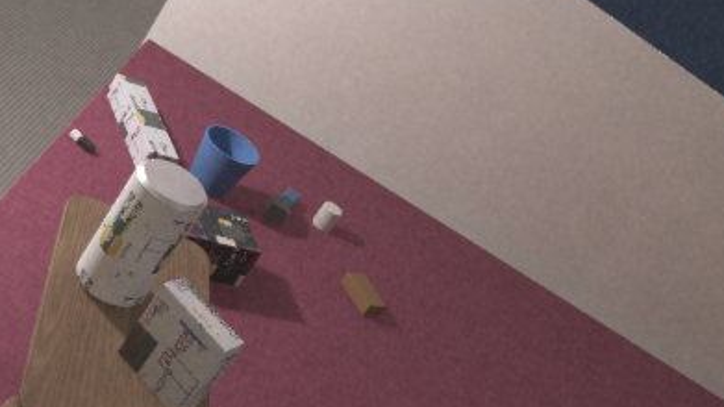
**Question:** If I drew a straight line from the cup at x=219, y=165 to the can at x=141, y=234, how long would it be? Roughly is fine.
**Answer:** 2 feet

**Question:** If I drew a straight line from the box at x=139, y=121 to the spot at pixel x=230, y=117, how long would it be?
[A] 1 foot
[B] 2 feet
**Answer:** A

**Question:** If I drew a straight line from the spot at pixel x=176, y=394 to the block at x=363, y=295, how long would it be?
[A] 2 feet
[B] 1 foot
[C] 4 feet
**Answer:** A

**Question:** If I drew a straight line from the spot at pixel x=649, y=300 to the spot at pixel x=187, y=295, how long would it be?
[A] 5 feet
[B] 2 feet
**Answer:** A

